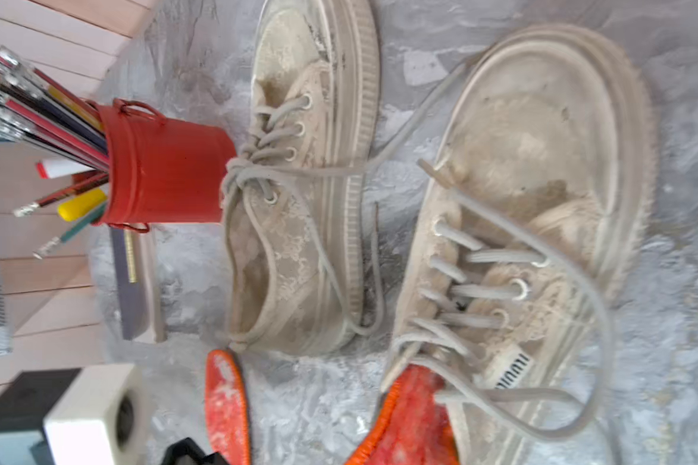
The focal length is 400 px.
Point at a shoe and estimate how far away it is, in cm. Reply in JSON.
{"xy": [294, 180], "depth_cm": 23.8}
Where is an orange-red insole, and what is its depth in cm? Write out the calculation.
Position in the image: (404, 460)
Opposite edges: (350, 456), (452, 434)
Size in the image = sqrt((452 - 350)**2 + (456 - 434)**2) = 104 px
Physical size ~ 4.8 cm
Depth = focal length * physical size / size in the image = 400 * 4.8 / 104 = 18.5 cm
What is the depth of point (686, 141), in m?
0.18
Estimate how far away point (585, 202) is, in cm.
16.5
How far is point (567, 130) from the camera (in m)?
0.17
